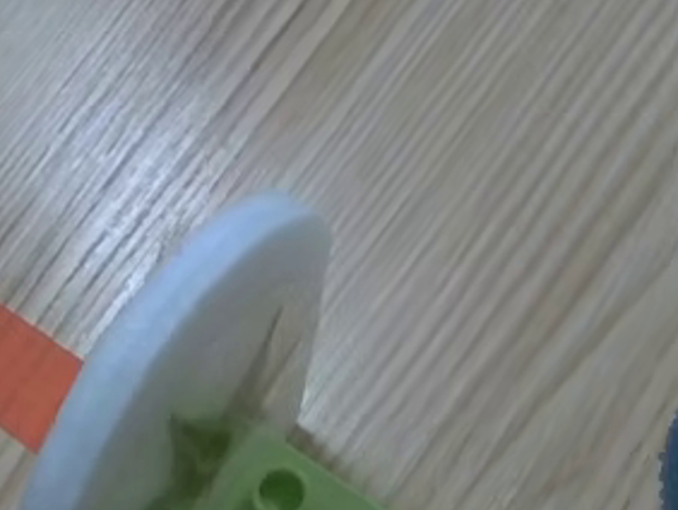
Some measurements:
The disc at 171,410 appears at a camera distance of 10.5 centimeters.
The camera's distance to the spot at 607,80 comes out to 20.4 centimeters.
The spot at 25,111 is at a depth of 21.1 centimeters.
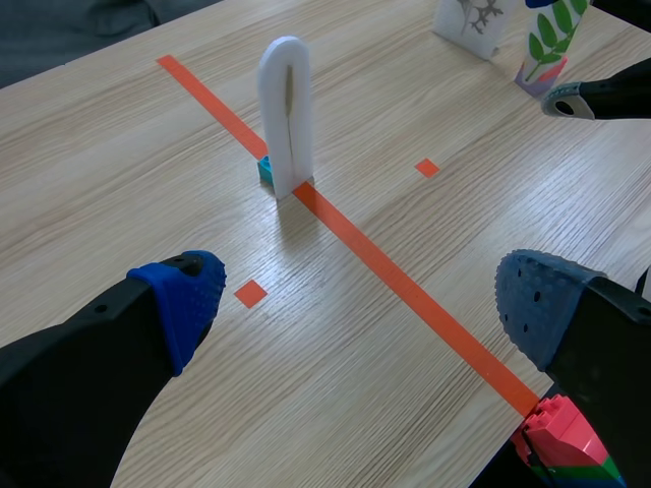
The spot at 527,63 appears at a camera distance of 45.6 centimeters.
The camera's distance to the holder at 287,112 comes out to 31.1 centimeters.
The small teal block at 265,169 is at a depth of 37.7 centimeters.
